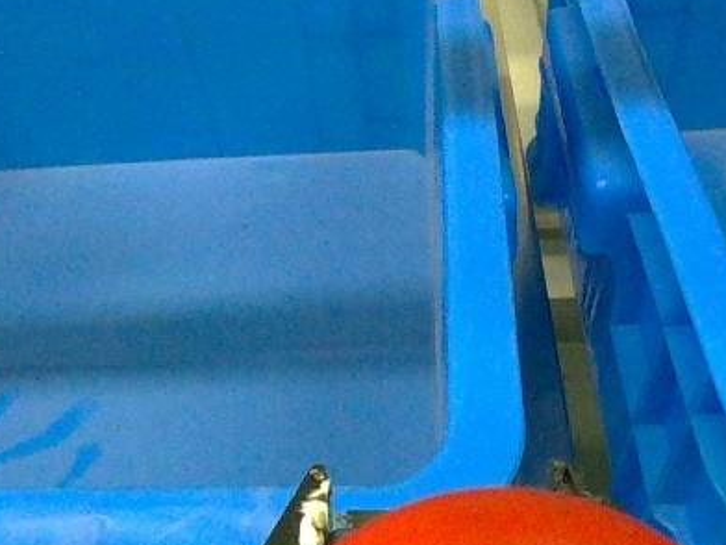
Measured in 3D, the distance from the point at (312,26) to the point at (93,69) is 5 inches.
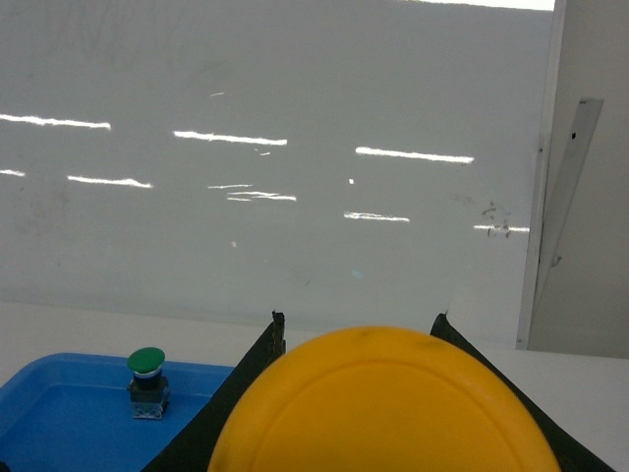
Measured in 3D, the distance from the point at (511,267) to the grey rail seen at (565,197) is 5 inches.
